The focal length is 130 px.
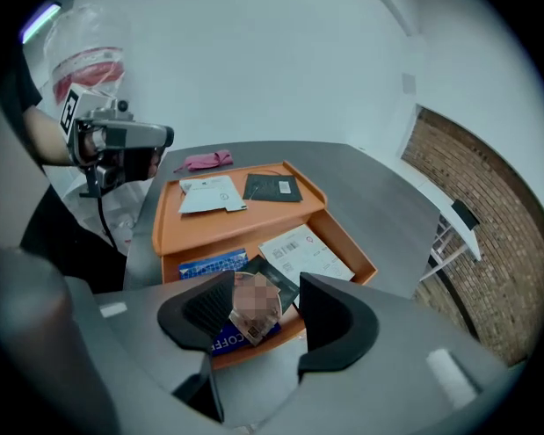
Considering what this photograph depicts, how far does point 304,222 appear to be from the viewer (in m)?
0.238

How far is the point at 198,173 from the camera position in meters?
0.351

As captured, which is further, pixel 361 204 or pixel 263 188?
pixel 361 204

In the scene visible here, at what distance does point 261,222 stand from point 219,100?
22.91 inches

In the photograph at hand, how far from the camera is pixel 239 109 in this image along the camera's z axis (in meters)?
0.469

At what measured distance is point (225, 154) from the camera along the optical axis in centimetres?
39.5

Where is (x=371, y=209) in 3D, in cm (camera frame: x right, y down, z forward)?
(27.6, -1.9, 32.1)

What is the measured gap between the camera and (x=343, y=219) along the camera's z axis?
284 millimetres

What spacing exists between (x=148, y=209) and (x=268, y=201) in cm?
28.1

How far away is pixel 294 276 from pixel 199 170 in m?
0.383

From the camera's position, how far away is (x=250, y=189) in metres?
0.202

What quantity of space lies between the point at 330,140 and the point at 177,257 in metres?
0.995

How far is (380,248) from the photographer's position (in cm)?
23.5

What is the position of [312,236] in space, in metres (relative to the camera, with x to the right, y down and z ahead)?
(0.068, 0.033, 0.218)

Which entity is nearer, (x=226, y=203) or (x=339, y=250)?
(x=226, y=203)

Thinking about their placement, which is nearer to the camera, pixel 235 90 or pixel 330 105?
pixel 235 90

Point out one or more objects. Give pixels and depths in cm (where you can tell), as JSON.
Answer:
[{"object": "orange tray", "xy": [164, 237], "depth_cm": 12.7}, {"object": "small packet", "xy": [252, 318]}]

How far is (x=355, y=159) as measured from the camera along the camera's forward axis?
612mm
